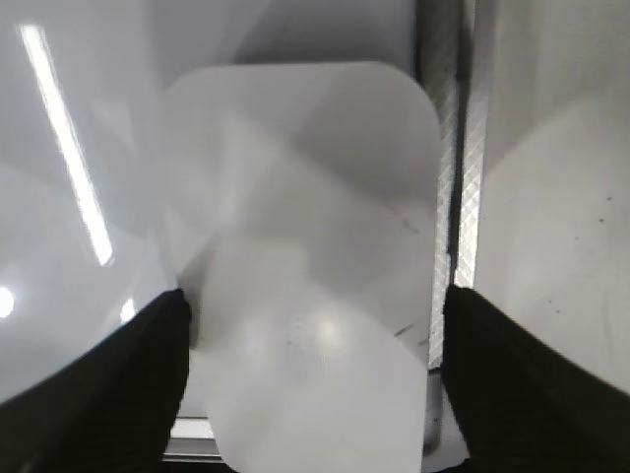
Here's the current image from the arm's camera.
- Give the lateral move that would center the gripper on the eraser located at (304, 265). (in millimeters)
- 2 mm left
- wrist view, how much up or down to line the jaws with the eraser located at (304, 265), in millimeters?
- 18 mm up
